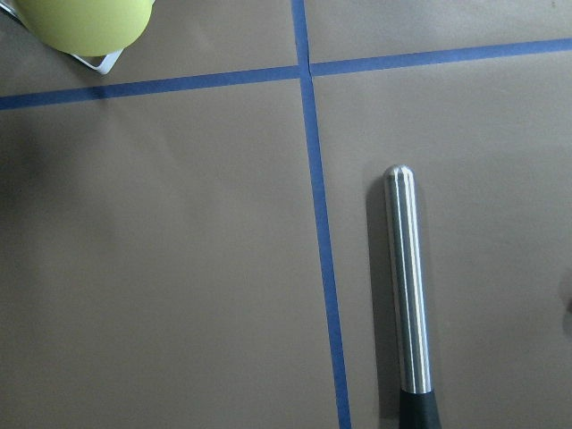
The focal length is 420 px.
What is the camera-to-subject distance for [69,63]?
0.314 metres

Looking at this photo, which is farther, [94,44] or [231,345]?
[231,345]

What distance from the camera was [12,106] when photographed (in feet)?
1.026

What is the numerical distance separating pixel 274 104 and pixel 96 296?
0.203m

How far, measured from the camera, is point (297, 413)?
13.14 inches

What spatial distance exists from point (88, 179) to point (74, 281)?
0.260ft

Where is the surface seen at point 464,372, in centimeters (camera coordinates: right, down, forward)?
(14.5, 12.7, 33.9)

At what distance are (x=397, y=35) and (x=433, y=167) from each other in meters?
0.108

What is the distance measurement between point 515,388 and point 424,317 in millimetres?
106

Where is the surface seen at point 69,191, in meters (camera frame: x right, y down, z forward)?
(-0.166, -0.019, 0.318)

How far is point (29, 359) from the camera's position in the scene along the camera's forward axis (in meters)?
0.321

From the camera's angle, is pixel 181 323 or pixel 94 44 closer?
pixel 94 44

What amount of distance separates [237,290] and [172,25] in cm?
21.0

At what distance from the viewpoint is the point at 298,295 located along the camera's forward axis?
1.082 feet

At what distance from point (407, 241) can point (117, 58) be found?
0.261m

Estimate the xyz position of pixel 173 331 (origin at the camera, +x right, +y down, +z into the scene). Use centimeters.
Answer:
(-8.8, 9.0, 32.6)

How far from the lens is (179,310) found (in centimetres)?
32.6

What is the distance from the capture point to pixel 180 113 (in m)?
0.320

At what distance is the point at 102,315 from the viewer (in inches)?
12.71

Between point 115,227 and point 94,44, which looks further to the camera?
point 115,227

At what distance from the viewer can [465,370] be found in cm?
33.9
